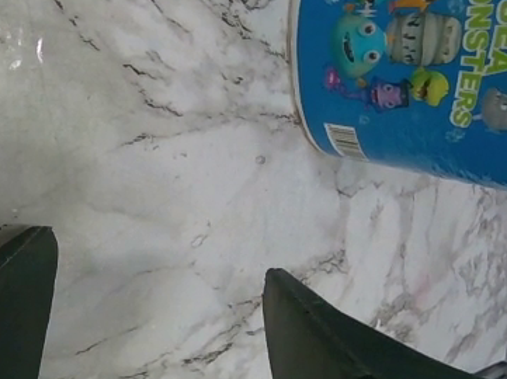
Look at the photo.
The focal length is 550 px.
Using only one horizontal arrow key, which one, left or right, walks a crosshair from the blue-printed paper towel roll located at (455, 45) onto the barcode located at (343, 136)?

left

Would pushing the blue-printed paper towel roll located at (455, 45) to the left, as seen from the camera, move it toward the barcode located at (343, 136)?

yes

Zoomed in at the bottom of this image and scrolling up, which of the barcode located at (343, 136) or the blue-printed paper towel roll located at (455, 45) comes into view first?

the barcode

